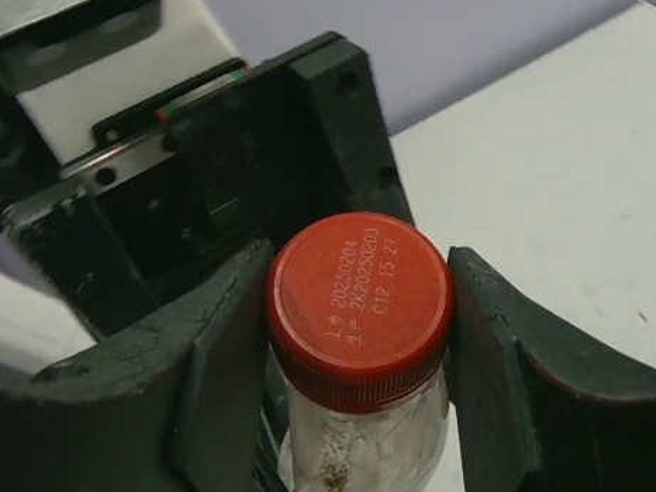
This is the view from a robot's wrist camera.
The red cap located at (360, 279) width? In centimeters, please. Format: JSON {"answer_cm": 3.6}
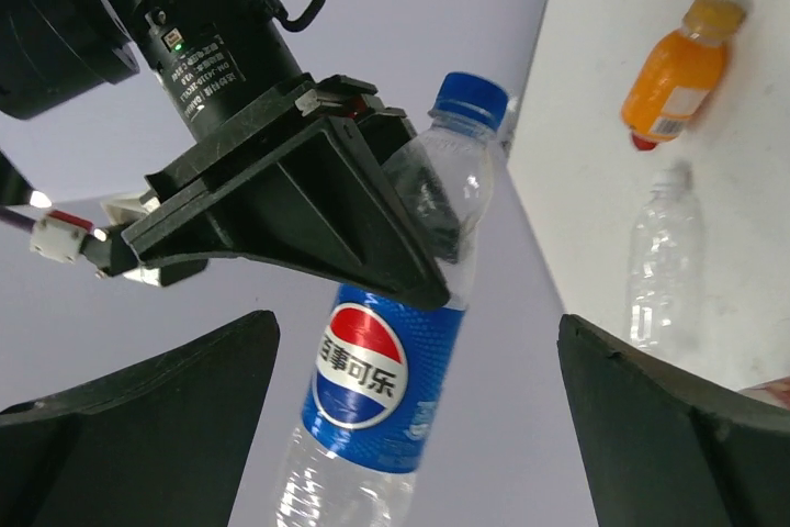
The blue Pepsi label located at (388, 340) width? In centimeters, please. Format: JSON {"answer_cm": 5.6}
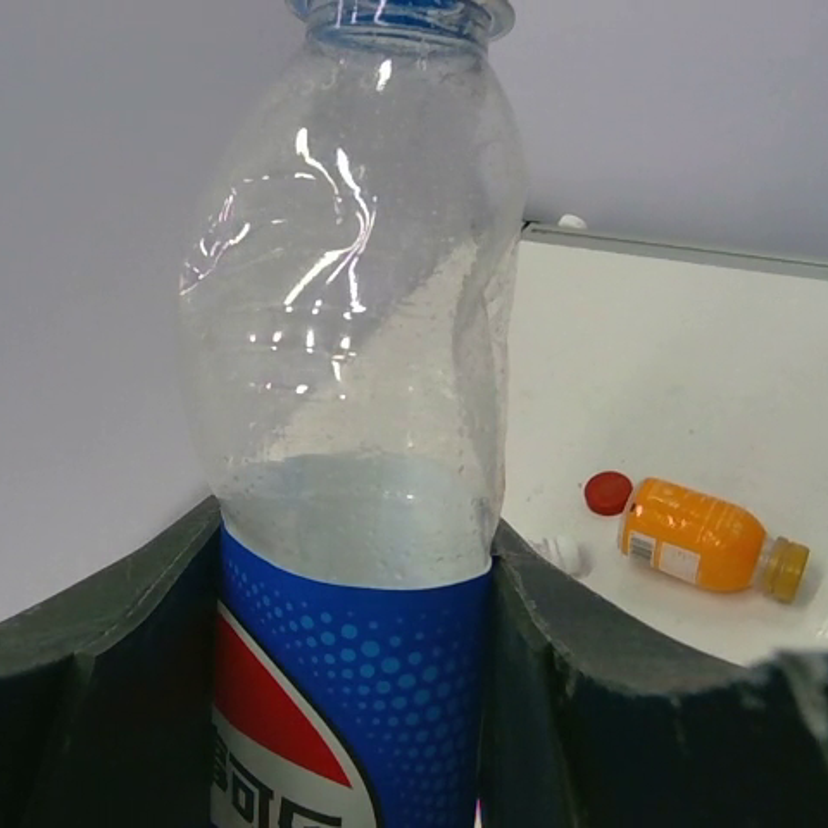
The bottle located at (694, 535) width? In centimeters, please. Format: JSON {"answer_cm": 6.0}
